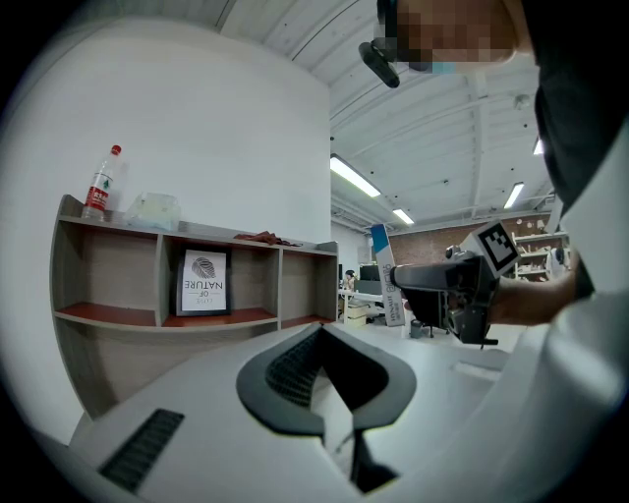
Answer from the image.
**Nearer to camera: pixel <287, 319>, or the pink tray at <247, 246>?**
not in the image

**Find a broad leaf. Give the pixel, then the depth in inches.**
not in view

**Give a pixel on any box, and its distance along the optical axis in inches.**
<384, 271>, 7 inches

